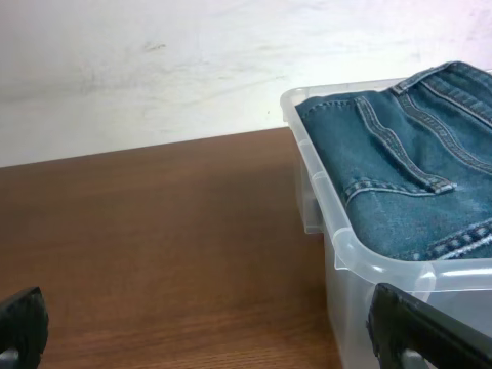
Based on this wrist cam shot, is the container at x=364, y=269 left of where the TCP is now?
no

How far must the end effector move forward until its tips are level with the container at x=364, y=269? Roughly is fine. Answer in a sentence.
The container at x=364, y=269 lies ahead of the gripper tips, along the gripper axis, by 5 centimeters.

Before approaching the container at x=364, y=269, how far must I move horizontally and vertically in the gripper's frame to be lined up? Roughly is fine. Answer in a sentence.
The alignment correction needed for the container at x=364, y=269 in the end effector's frame is 7 centimeters right and 3 centimeters down.

